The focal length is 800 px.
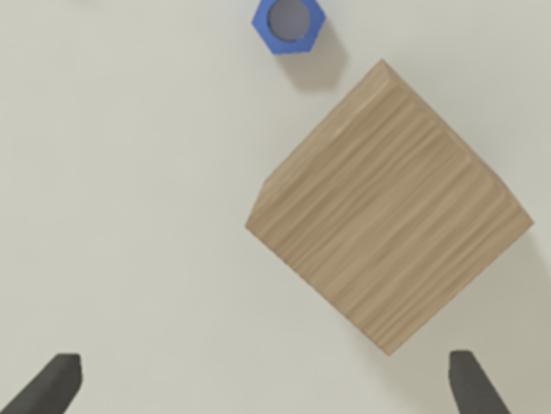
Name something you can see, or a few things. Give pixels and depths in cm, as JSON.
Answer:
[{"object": "block", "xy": [387, 210], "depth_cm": 17.3}, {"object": "nut", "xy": [271, 35], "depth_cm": 20.1}]

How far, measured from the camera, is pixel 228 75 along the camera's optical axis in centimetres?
21.3

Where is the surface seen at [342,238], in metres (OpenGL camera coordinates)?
(0.015, -0.007, -0.175)

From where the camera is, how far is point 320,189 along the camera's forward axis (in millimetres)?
173

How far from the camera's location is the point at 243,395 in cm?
23.8

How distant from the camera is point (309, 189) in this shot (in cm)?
17.3

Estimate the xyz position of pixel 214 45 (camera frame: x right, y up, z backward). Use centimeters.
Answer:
(-1.5, 4.1, -21.2)

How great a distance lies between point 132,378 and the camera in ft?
0.79

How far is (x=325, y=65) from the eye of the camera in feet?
0.69

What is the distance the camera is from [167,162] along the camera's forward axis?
0.22 m

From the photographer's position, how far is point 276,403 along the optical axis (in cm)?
23.8
